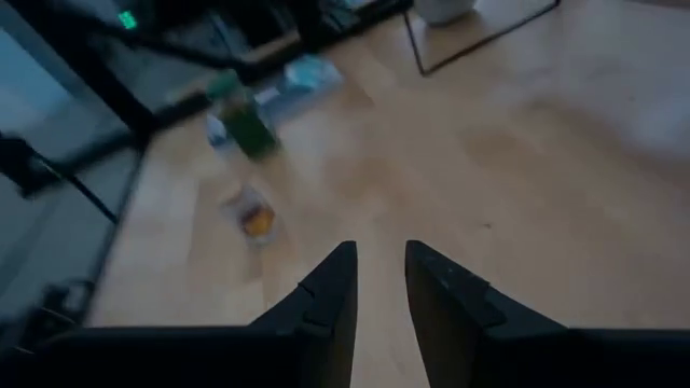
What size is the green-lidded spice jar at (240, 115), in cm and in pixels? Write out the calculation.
Real span: about 10.3 cm
Edge pixels: (217, 78), (265, 154)
Apparent span = sqrt((265 - 217)^2 + (154 - 78)^2) = 90 px
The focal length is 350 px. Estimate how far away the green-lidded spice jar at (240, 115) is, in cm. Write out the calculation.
Distance from the camera = focal length * real span / apparent span = 350 * 10.3 / 90 = 40.1 cm
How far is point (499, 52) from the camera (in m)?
0.428
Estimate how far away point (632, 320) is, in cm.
19.4
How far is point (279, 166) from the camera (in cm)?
43.1
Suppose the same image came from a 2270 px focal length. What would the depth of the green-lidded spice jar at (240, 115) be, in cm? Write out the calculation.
Distance from the camera = focal length * real span / apparent span = 2270 * 10.3 / 90 = 259.8 cm
